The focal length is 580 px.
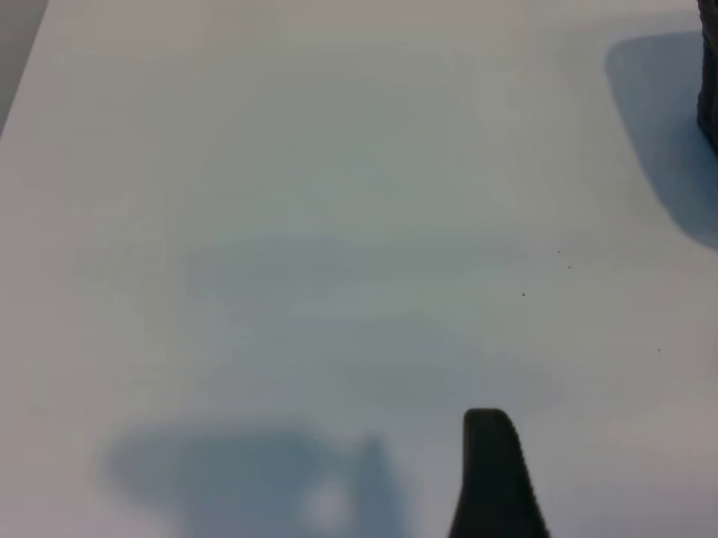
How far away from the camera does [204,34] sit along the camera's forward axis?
1.690ft

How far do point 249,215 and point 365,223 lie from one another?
0.268 feet

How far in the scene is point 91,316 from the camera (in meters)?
0.37

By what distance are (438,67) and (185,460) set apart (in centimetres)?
35.0

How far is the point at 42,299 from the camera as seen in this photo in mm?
377

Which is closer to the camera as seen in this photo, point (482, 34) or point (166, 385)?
point (166, 385)

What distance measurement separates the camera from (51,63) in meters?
0.50

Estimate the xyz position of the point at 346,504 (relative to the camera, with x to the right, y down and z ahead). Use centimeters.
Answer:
(-1.0, 13.1, 30.3)

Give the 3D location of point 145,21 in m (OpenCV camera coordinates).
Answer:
(-0.199, -0.210, 0.527)

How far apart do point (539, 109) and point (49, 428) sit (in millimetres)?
397

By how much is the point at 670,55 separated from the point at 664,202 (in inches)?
6.16

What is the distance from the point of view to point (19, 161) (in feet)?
1.45

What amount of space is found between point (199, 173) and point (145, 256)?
7.6cm

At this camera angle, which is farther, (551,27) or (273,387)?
(551,27)

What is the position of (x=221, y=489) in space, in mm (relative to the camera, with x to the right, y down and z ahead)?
(-77, 125, 310)

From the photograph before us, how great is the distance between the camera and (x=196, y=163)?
43.5 cm

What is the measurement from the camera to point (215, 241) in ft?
1.30

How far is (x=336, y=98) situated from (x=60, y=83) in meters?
0.23

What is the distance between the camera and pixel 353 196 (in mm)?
413

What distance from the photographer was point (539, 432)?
31.9 centimetres
